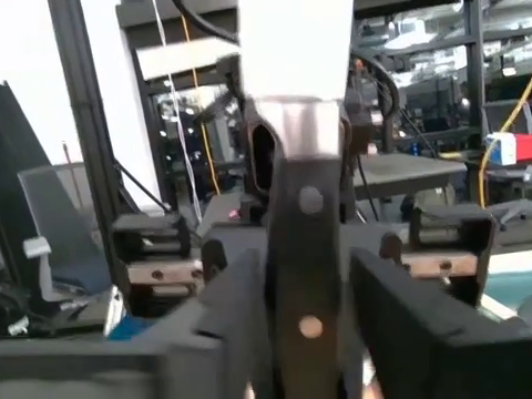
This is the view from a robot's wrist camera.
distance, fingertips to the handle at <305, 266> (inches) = 0.5
